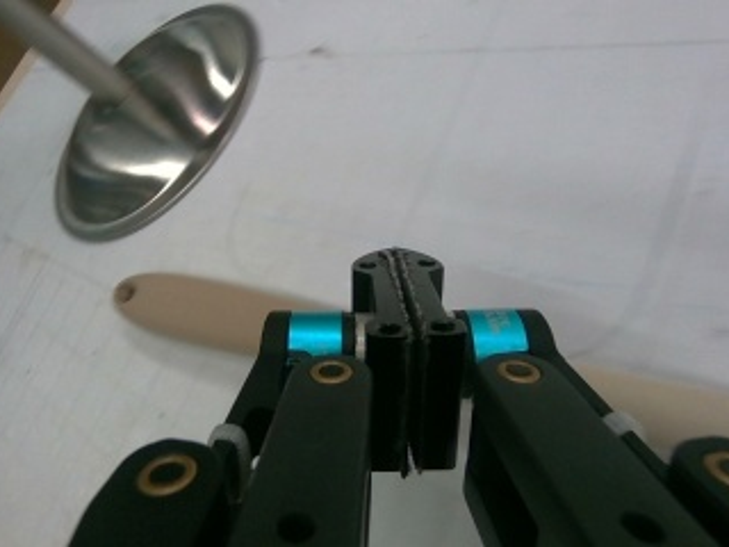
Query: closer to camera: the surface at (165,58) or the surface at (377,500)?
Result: the surface at (377,500)
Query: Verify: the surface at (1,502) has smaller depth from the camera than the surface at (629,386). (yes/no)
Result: no
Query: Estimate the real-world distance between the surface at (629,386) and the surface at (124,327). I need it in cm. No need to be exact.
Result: 18 cm
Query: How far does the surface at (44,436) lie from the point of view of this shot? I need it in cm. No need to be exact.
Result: 20 cm
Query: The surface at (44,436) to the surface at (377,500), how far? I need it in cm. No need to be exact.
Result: 15 cm
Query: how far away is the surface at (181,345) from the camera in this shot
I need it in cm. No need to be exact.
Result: 18 cm
